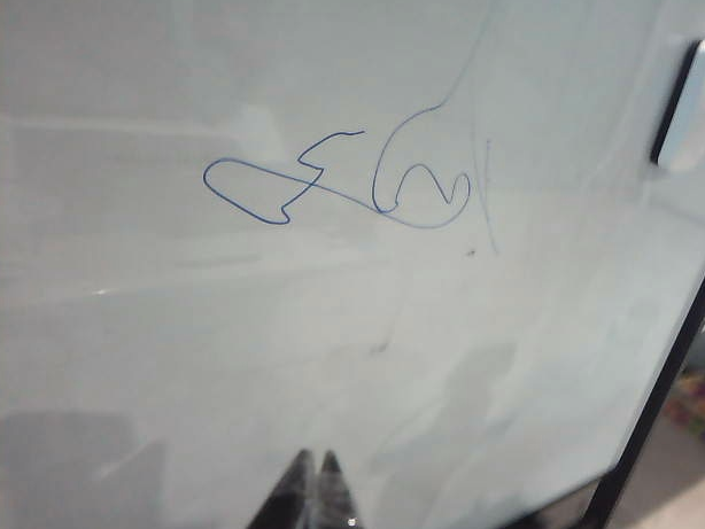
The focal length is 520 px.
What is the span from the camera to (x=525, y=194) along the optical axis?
1.443ft

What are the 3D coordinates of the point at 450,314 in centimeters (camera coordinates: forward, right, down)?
(44.9, 8.5, 4.4)

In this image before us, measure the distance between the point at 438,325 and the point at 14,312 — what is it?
0.992 feet

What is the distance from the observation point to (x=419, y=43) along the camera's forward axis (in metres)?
0.326

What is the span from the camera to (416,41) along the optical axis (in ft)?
1.064

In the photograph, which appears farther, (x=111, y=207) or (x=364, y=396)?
(x=364, y=396)

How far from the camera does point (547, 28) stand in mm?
384

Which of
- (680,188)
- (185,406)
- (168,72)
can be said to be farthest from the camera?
(680,188)

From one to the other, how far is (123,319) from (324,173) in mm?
144

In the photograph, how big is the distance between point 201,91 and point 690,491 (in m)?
1.326

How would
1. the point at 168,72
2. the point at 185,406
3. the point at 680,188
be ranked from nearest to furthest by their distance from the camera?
the point at 168,72 → the point at 185,406 → the point at 680,188

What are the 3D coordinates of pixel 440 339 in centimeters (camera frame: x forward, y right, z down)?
(45.5, 7.7, 6.5)

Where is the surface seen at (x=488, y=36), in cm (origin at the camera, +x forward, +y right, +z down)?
(35.6, 9.3, -15.7)

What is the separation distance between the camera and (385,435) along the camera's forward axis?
465 millimetres

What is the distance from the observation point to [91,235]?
0.270 meters

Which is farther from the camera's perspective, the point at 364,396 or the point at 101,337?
the point at 364,396

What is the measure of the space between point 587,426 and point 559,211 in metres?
0.365

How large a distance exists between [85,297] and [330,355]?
0.567ft

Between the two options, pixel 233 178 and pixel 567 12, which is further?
pixel 567 12

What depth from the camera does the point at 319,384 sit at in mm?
397

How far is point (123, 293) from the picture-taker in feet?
0.952

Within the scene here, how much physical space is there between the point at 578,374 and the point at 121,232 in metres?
0.542

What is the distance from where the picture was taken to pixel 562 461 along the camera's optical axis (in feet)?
2.274
